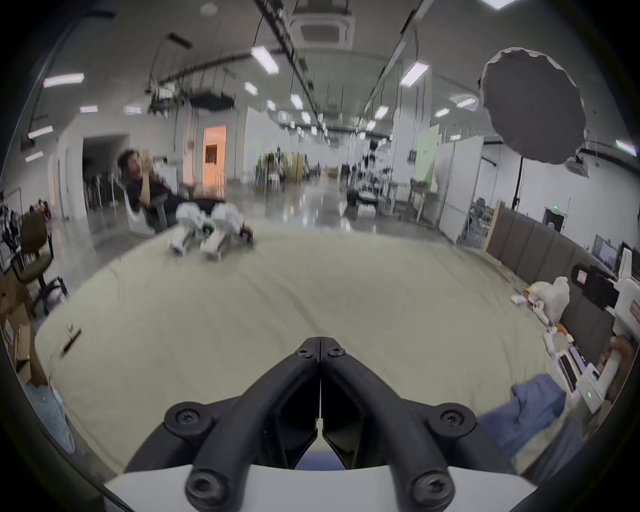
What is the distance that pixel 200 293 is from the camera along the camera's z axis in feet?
1.45

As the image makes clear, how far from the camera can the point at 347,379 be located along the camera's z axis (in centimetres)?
7.0

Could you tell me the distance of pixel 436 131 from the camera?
9.077 ft

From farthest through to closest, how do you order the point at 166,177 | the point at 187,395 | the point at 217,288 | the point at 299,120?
the point at 299,120 > the point at 166,177 > the point at 217,288 > the point at 187,395

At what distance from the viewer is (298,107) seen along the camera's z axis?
575.5 centimetres

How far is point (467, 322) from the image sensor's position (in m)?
0.43

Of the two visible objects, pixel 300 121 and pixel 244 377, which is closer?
pixel 244 377

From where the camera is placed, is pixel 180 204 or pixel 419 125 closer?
pixel 180 204

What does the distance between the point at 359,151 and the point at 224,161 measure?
4.98 m

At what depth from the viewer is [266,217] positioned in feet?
10.11

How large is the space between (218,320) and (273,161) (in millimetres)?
6319

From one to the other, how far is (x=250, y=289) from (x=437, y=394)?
1.648ft

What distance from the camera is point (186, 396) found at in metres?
0.20

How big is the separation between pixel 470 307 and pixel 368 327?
0.40 m

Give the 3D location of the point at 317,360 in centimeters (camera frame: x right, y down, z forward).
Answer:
(-0.1, 5.2, 8.7)

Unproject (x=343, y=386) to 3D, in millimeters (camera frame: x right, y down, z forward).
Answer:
(10, 56, 70)

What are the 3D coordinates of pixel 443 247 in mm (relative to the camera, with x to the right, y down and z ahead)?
(728, -49, 981)

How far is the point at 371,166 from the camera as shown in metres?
3.65

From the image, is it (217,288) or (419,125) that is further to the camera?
(419,125)

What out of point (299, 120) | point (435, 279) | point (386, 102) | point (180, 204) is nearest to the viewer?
point (435, 279)

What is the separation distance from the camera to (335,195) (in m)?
5.15

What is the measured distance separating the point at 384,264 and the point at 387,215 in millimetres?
3415

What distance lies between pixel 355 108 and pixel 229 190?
5.46 meters
